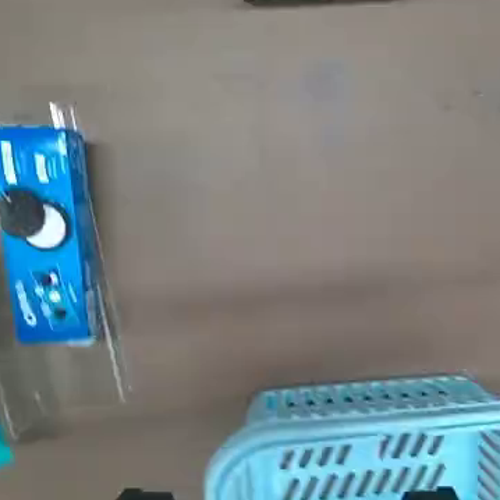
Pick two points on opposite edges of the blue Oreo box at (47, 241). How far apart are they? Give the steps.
Actual size ≈ 17.5 cm
Endpoints: (34, 127), (60, 341)
Size in the image = √((60 - 34)² + (341 - 127)²) = 216 px
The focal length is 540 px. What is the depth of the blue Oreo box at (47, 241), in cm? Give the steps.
Distance = focal length × actual size / size in the image = 540 × 17.5 / 216 = 43.8 cm
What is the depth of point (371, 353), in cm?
59.4
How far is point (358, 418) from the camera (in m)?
0.422
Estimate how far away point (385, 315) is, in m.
0.585
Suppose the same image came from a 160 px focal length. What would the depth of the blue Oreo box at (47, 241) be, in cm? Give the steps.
Distance = focal length × actual size / size in the image = 160 × 17.5 / 216 = 13.0 cm
